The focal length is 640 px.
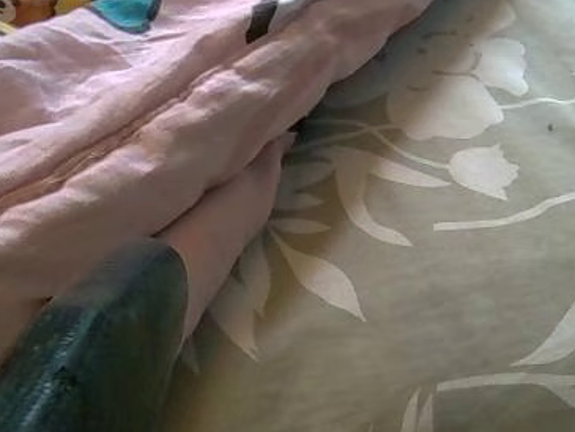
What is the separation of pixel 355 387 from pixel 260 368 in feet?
0.12

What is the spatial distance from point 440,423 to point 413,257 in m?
0.07

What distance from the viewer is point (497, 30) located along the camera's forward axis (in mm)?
323

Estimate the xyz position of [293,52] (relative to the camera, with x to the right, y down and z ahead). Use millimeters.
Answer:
(3, -63, 247)

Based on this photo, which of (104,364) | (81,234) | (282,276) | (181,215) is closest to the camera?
(104,364)

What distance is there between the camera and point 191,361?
0.25 meters

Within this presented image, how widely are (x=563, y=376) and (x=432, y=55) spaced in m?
0.17

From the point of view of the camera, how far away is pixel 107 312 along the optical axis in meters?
0.07

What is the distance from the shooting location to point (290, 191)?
287 millimetres

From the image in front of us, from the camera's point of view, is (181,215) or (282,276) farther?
(282,276)

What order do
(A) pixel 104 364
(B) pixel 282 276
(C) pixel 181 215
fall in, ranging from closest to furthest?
(A) pixel 104 364 → (C) pixel 181 215 → (B) pixel 282 276

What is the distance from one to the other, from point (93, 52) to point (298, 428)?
0.17 meters

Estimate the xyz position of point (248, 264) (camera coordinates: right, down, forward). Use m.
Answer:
(-0.017, 0.021, 0.269)

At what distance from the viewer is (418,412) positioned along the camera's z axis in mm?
236

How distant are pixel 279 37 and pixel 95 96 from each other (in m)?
0.07

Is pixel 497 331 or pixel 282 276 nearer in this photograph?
pixel 497 331

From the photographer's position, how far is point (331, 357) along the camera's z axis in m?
0.25

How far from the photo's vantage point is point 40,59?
0.24m

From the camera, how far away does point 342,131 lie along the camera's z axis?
0.30 meters

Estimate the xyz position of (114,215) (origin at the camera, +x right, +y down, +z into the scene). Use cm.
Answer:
(-5.8, 0.0, 21.6)

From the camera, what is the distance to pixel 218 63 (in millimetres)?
236

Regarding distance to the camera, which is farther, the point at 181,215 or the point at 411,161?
the point at 411,161

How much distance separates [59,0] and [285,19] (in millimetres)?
113
